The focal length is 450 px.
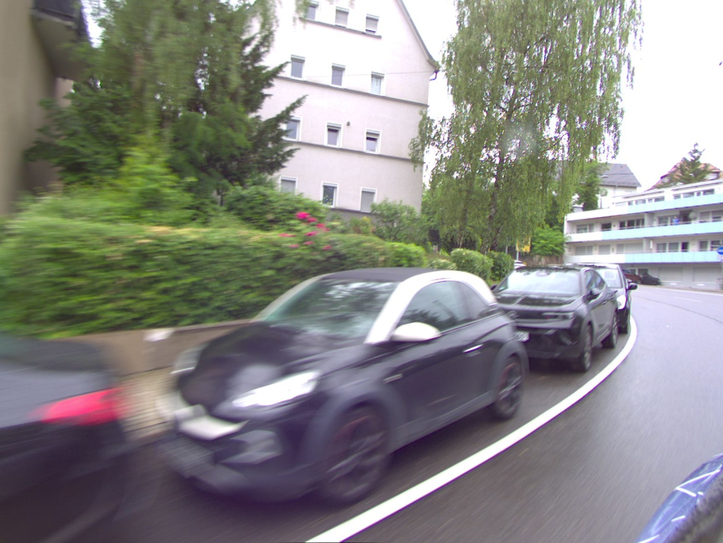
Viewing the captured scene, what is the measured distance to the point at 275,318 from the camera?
13.6ft

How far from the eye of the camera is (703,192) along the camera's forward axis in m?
54.0

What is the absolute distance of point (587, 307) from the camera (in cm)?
676

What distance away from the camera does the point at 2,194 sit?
10135mm

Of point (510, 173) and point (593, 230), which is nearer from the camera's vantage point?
point (510, 173)

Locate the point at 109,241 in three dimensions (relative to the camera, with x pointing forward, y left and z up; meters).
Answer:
(5.21, 3.05, 0.35)

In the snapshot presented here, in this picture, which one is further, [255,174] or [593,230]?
[593,230]

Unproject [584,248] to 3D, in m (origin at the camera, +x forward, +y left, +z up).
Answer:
(60.93, -29.11, 2.88)

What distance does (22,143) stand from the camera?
1144 cm

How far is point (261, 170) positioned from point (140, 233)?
1216cm

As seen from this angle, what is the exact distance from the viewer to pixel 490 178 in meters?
18.3

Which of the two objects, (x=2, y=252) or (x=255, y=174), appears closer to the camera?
(x=2, y=252)

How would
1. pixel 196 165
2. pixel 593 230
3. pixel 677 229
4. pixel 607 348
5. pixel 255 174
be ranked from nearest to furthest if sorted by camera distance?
1. pixel 607 348
2. pixel 196 165
3. pixel 255 174
4. pixel 677 229
5. pixel 593 230

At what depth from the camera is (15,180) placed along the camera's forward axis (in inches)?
435

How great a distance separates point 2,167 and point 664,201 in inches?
2277

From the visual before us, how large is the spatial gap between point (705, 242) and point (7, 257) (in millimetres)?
58619

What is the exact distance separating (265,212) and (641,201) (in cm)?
6415

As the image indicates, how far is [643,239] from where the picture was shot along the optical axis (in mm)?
54068

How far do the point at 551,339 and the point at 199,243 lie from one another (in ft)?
16.6

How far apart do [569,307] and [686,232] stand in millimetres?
52545

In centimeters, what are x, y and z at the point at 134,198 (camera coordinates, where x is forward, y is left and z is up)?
(709, 372, 115)

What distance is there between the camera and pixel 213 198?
12.6 metres

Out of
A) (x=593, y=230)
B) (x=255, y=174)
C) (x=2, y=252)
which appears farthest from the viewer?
(x=593, y=230)
